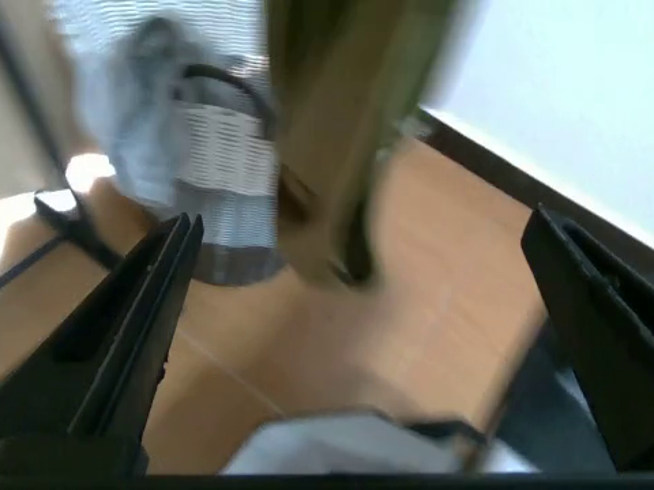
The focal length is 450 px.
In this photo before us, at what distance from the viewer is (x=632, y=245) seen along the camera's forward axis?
3.615ft

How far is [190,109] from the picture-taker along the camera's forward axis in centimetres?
51.8

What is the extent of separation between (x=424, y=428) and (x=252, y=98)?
0.475 meters

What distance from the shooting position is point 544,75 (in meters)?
0.998

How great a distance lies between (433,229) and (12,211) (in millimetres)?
900

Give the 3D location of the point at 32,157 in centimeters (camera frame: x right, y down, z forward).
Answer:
(-54.9, -16.4, 83.0)

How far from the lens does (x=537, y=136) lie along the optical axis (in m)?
1.088

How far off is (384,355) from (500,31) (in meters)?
0.760

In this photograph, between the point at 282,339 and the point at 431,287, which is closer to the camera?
the point at 282,339

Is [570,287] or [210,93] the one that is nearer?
[570,287]

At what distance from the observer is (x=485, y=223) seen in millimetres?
1133

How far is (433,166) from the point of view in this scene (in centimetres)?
119.4

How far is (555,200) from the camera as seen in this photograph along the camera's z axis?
45.12 inches

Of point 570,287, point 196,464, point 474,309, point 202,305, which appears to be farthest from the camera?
point 474,309

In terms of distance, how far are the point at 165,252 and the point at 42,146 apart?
82.1 centimetres

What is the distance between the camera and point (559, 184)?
3.693 ft

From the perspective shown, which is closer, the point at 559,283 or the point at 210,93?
the point at 559,283

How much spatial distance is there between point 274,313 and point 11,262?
0.502 meters

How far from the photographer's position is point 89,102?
494mm

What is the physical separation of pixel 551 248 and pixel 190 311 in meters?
0.764

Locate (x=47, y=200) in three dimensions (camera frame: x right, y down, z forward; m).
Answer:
(-0.559, -0.089, 0.891)

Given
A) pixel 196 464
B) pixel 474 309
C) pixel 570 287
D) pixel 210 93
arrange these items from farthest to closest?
pixel 474 309
pixel 196 464
pixel 210 93
pixel 570 287

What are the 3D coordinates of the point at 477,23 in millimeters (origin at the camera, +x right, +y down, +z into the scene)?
(344, -508, 1021)
